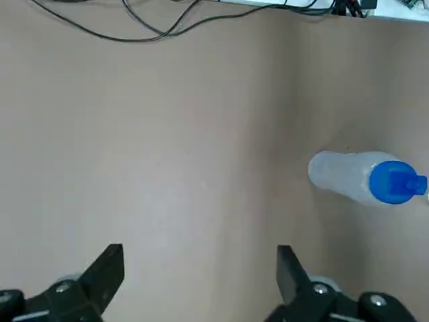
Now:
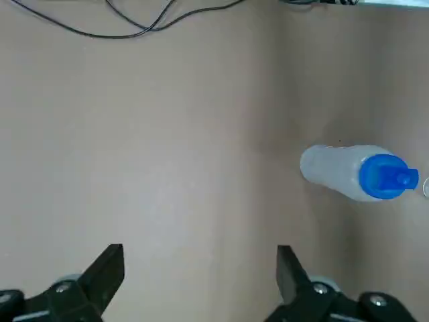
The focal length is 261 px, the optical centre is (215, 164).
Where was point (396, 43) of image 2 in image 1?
[403, 55]
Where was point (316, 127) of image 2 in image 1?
[324, 134]
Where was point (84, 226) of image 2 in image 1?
[95, 224]
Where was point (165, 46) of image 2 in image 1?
[180, 51]
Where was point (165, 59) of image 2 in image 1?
[179, 63]
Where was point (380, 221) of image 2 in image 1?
[384, 227]
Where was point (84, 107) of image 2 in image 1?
[99, 108]
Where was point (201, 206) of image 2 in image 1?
[210, 208]
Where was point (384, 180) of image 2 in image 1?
[394, 185]
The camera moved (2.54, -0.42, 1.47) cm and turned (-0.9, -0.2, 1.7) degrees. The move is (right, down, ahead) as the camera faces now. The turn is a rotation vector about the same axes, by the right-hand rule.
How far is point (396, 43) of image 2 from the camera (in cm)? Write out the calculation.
In image 1: (403, 55)
Lens distortion: small
With the camera's turn undone = (403, 55) rotated by (0.9, 0.2, -1.7) degrees = (402, 44)
Disparity in x = 402 - 396 = 6 px, too small to triangulate
Estimated depth ≈ 57.3 cm
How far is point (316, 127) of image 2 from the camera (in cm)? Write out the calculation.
In image 1: (324, 134)
Lens distortion: small
With the camera's turn undone = (324, 134) rotated by (0.9, 0.2, -1.7) degrees = (324, 127)
Disparity in x = 324 - 316 = 8 px, too small to triangulate
Estimated depth ≈ 58.8 cm
